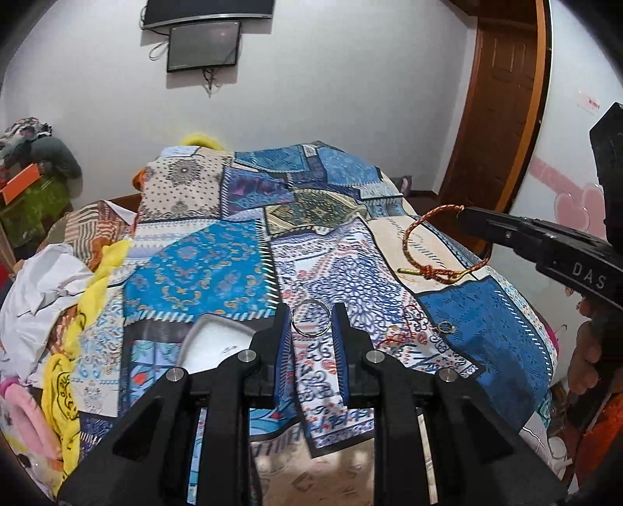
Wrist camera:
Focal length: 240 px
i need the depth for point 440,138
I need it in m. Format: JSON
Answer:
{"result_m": 1.79}
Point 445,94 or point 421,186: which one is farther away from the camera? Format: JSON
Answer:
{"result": "point 421,186"}
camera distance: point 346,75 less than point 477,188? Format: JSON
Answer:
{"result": true}
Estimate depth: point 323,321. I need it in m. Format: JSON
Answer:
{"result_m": 0.24}
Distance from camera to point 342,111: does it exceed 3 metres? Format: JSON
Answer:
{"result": false}
